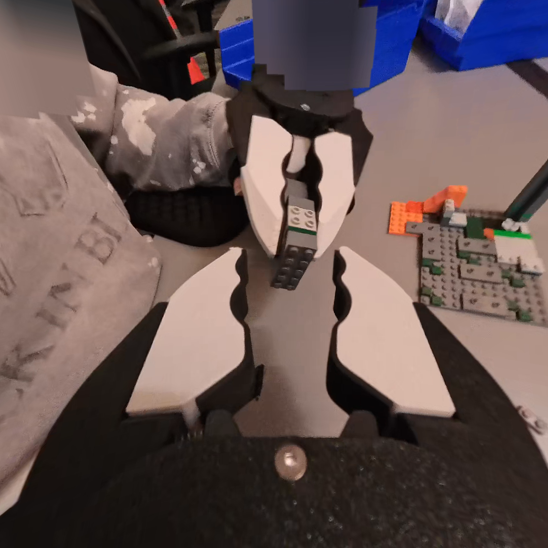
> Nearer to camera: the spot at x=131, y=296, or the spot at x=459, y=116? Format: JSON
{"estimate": "spot at x=131, y=296"}
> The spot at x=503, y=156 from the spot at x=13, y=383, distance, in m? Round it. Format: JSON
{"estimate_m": 0.52}
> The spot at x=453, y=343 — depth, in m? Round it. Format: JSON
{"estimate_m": 0.07}
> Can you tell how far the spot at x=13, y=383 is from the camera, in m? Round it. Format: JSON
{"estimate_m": 0.18}
